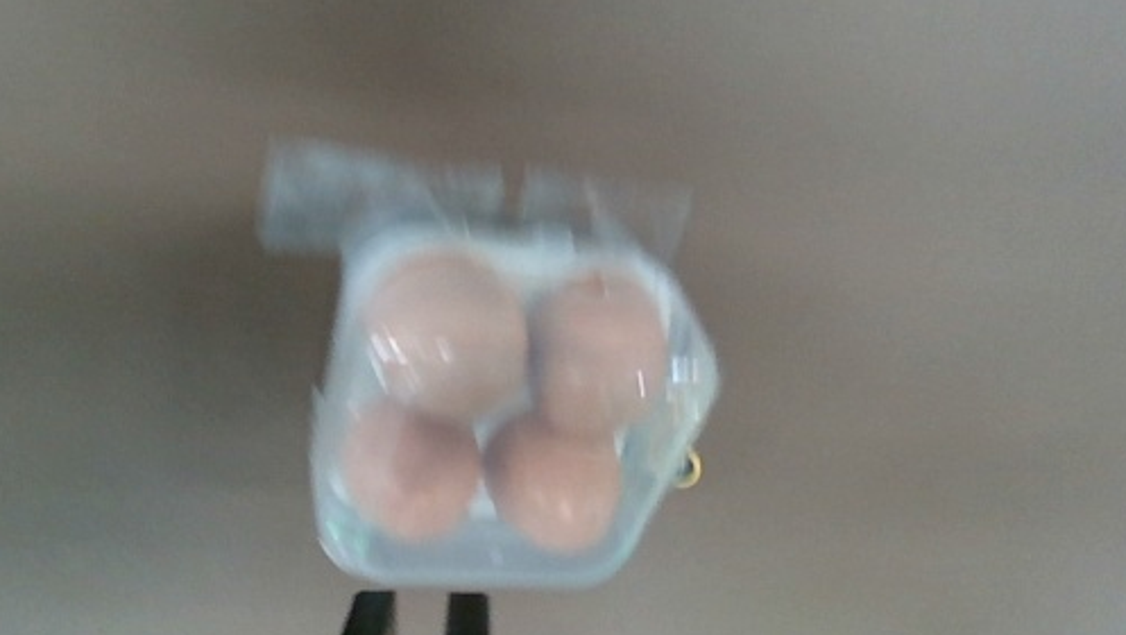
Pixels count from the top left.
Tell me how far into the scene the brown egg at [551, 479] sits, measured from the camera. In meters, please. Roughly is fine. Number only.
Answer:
0.25
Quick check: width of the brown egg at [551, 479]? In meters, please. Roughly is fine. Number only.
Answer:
0.04
